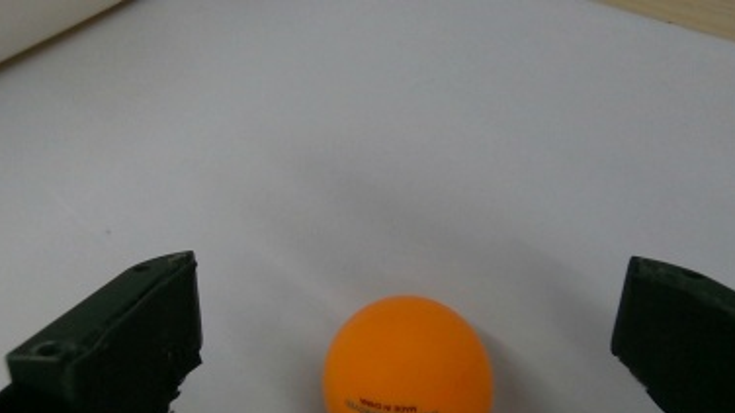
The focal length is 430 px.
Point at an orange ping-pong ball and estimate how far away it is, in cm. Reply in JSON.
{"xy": [409, 378], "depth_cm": 8.8}
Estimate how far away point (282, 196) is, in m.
0.162
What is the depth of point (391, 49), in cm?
21.0
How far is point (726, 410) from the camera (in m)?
0.067
